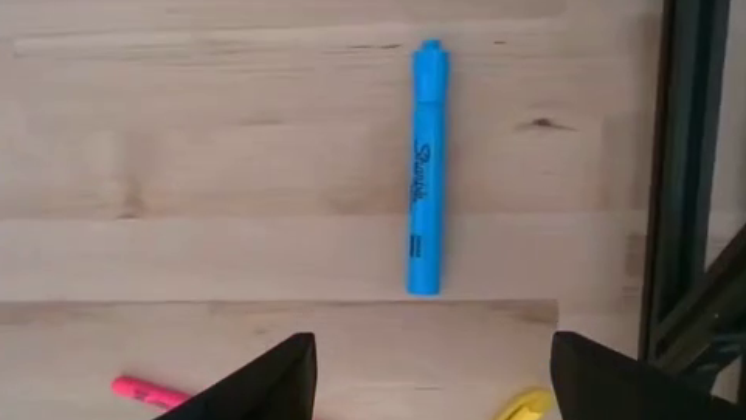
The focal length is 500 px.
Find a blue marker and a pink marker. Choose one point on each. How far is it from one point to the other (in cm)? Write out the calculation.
Blue marker: pixel (425, 245), depth: about 25.1 cm
Pink marker: pixel (129, 388), depth: about 29.4 cm
Offset across the image: about 19.0 cm
Depth offset = 29.4 - 25.1 = 4.3 cm
Straight-line distance = sqrt(offset across the image^2 + depth offset^2) = sqrt(19.0^2 + 4.3^2) = 19.5 cm
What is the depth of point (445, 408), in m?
0.286
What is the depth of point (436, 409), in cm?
28.7
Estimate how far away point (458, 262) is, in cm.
27.1
